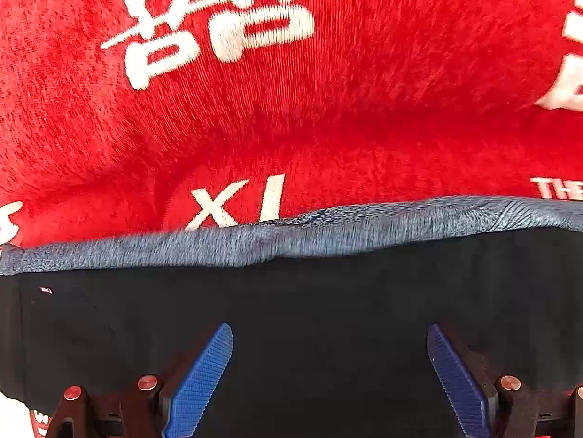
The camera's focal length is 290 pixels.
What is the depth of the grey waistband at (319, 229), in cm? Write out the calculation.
Real size: about 3.4 cm
Endpoints: (318, 210), (322, 256)
Size in pixels = sqrt((322 - 318)^2 + (256 - 210)^2) = 46 px
Distance = focal length * real size / size in pixels = 290 * 3.4 / 46 = 21.4 cm
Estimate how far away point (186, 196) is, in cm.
25.0
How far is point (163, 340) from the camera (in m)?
0.19
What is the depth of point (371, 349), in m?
0.18
